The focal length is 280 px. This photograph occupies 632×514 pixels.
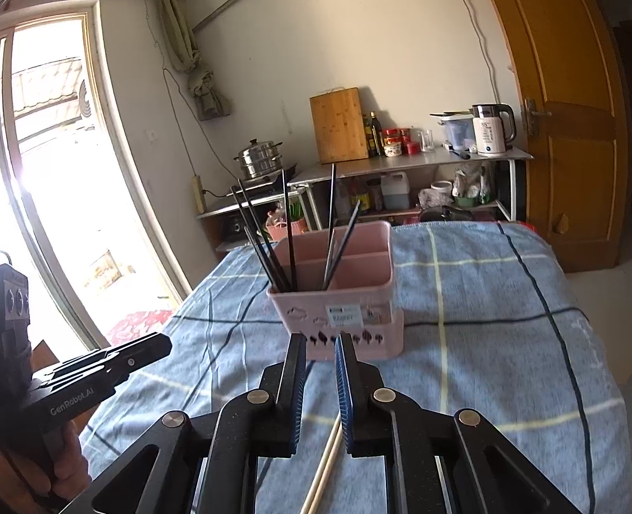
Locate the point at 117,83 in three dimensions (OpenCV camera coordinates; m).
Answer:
(-1.089, -0.982, 1.002)

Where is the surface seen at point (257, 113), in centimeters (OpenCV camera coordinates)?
(-39.1, -96.7, 166.1)

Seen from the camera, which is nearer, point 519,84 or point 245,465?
point 245,465

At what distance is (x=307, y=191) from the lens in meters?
1.36

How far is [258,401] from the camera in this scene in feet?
0.24

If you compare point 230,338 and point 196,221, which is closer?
point 230,338

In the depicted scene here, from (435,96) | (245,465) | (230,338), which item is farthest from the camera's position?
(435,96)

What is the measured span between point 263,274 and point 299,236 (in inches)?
10.05

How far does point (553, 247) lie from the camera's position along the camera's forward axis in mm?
1120

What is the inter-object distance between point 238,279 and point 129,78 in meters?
1.47

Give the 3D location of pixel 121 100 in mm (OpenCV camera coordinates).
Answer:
(-1062, -880, 1049)

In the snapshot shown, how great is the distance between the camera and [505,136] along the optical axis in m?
0.93

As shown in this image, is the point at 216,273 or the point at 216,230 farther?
the point at 216,230

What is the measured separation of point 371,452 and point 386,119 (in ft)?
5.55

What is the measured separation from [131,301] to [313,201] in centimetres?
239.7

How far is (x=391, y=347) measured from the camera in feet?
1.03

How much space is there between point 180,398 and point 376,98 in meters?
1.66

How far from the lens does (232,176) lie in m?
1.89

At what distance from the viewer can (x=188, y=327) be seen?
19.58 inches

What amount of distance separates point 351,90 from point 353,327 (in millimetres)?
1514

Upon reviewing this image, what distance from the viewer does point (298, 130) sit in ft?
5.43

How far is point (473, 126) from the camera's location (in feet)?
3.60

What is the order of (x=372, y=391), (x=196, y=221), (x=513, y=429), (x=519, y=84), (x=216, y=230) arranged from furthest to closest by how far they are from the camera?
(x=216, y=230), (x=196, y=221), (x=519, y=84), (x=513, y=429), (x=372, y=391)
